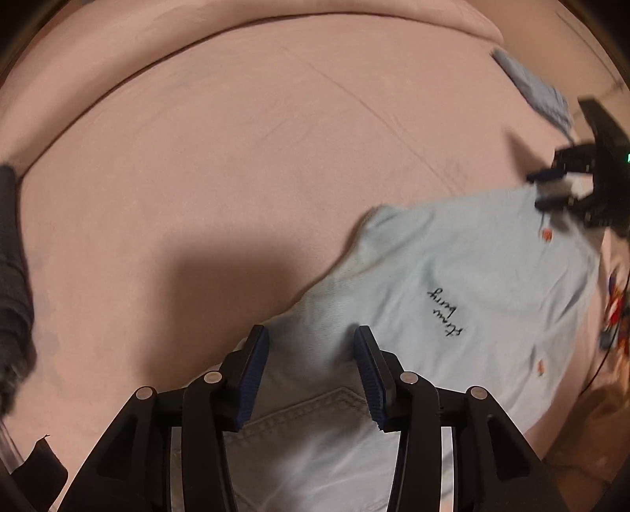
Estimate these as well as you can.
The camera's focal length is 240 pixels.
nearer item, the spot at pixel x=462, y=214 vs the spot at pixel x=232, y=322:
the spot at pixel x=232, y=322
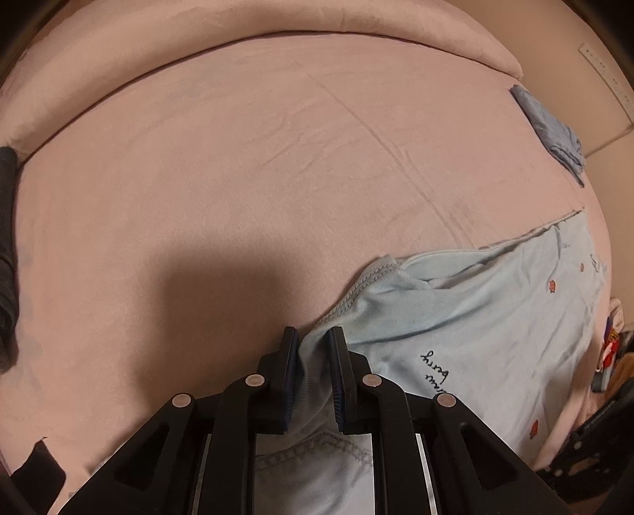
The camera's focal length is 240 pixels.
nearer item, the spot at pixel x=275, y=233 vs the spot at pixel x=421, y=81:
the spot at pixel x=275, y=233
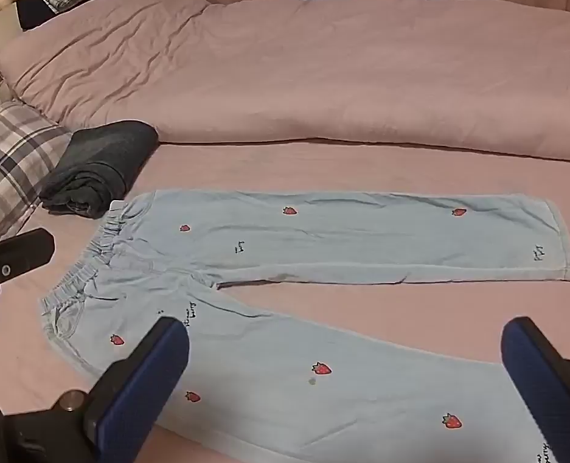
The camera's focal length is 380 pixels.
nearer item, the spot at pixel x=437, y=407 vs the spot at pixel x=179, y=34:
the spot at pixel x=437, y=407
